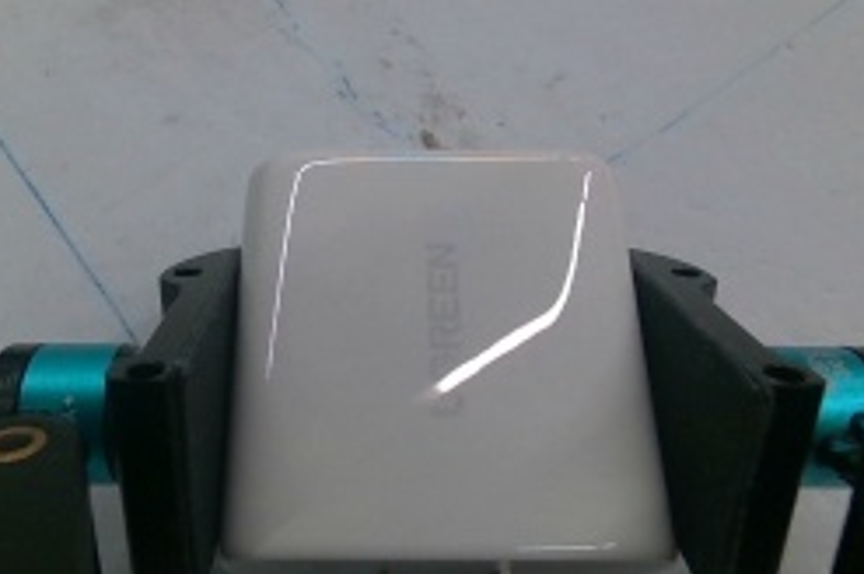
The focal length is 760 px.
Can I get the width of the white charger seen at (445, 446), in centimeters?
4.4 cm
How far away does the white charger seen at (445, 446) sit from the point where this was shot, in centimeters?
7.7 cm
